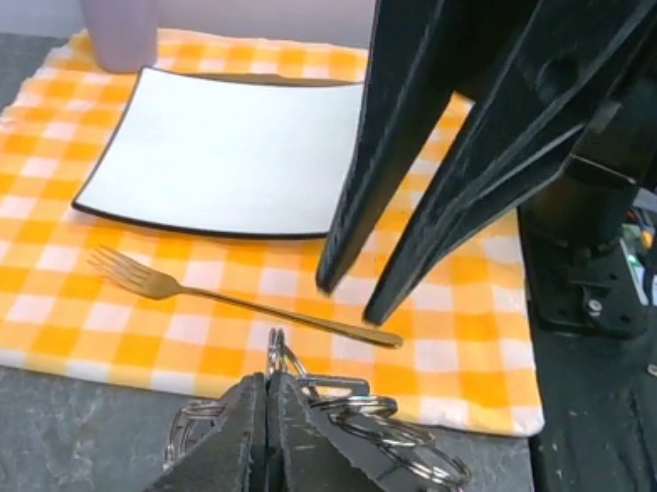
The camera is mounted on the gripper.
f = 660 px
The camera sees the surface at (64, 141) at a depth of 55.0cm.
Along the camera's viewing axis, the surface at (79, 329) is 39.7cm out.
The picture puts the surface at (368, 306) at a depth of 18.7cm.
The camera sees the surface at (387, 304) at a depth of 18.3cm.
